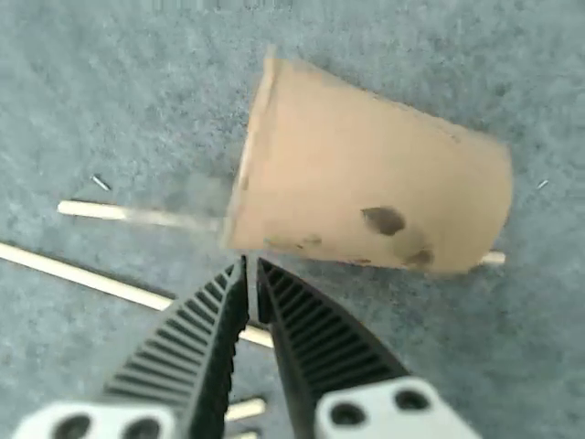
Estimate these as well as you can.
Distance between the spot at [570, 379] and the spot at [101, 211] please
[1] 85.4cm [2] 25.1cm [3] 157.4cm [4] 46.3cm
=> 2
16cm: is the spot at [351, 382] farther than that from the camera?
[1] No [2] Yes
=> 1
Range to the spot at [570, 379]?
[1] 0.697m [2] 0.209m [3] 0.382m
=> 2
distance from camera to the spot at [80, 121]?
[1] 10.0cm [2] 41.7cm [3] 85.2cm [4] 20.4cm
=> 4
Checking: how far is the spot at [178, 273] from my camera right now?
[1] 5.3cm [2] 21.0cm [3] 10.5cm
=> 2
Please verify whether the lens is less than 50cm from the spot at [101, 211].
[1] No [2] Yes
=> 2
